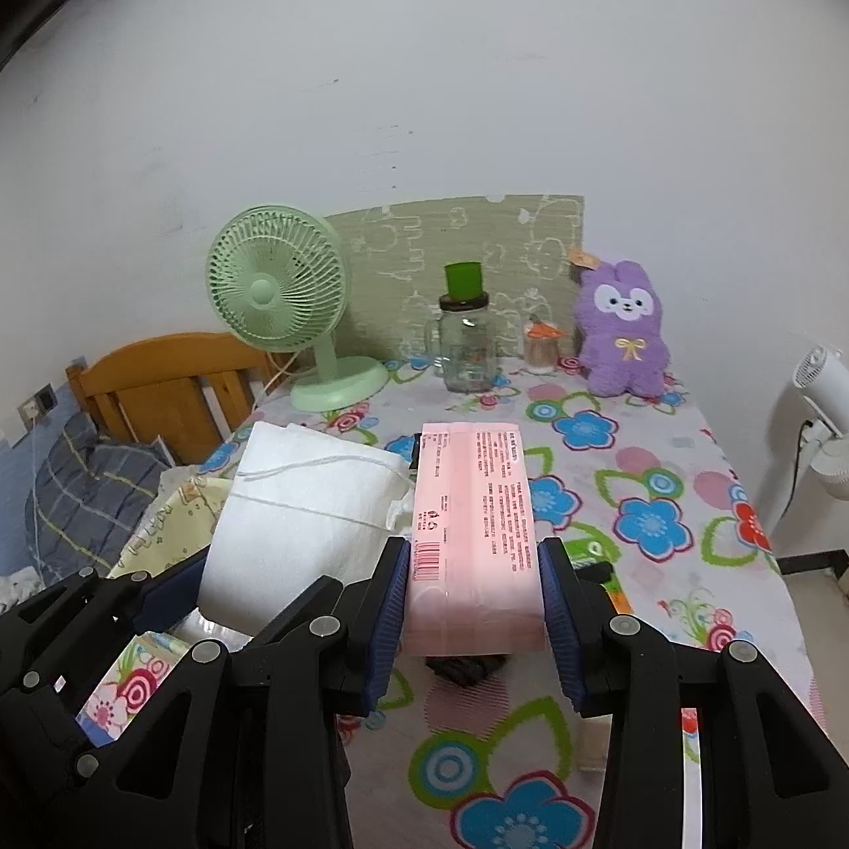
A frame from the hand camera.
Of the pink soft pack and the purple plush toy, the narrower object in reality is the pink soft pack.
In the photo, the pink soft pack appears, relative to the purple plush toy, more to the left.
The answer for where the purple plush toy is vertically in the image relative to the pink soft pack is up.
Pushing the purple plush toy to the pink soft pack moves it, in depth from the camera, closer
